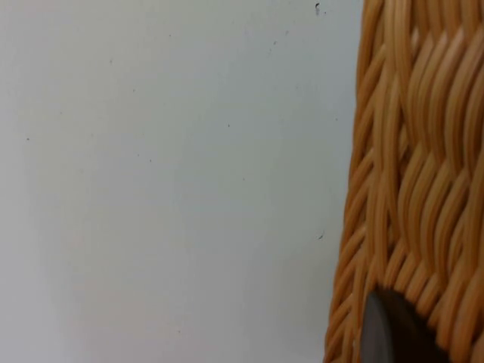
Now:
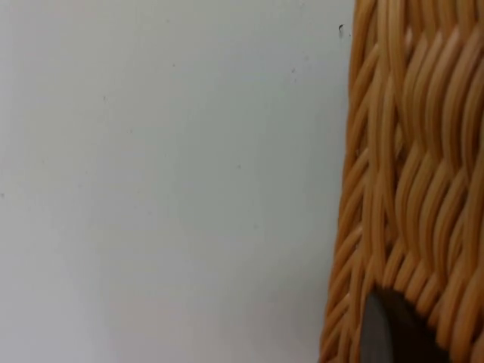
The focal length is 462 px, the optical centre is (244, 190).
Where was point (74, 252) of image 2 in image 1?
[92, 202]
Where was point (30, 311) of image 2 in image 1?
[55, 252]
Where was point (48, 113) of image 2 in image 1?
[71, 81]
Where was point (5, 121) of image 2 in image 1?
[36, 87]
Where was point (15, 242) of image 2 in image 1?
[43, 190]
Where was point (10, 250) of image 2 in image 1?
[39, 197]
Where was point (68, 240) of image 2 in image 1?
[87, 191]
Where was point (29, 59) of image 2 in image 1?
[55, 35]
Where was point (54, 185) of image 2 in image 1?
[76, 143]
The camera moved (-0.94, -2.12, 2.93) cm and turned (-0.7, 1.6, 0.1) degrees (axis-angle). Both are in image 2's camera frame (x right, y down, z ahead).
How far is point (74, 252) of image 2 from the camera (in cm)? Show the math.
In image 1: (92, 202)
Lens distortion: small
Without the rotation = (92, 202) rotated by (0.7, -1.6, -0.1) degrees = (78, 197)
Disparity in y = 197 - 252 = -55 px
Pixels from centre = 197 - 190 = 7 px
Depth = (focal length * move down - pixels from centre * move ahead) / disparity = (462 * (-2.12) - 7 * 2.93) / (-55) = (-979.44 - 20.51) / (-55) = -999.95 / (-55) = 18.2 cm
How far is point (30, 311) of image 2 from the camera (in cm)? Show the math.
In image 1: (55, 252)
Lens distortion: small
Without the rotation = (55, 252) rotated by (0.7, -1.6, -0.1) degrees = (40, 247)
Disparity in y = 247 - 311 = -64 px
Pixels from centre = 247 - 190 = 57 px
Depth = (focal length * move down - pixels from centre * move ahead) / disparity = (462 * (-2.12) - 57 * 2.93) / (-64) = (-979.44 - 167.01) / (-64) = -1146.45 / (-64) = 17.9 cm
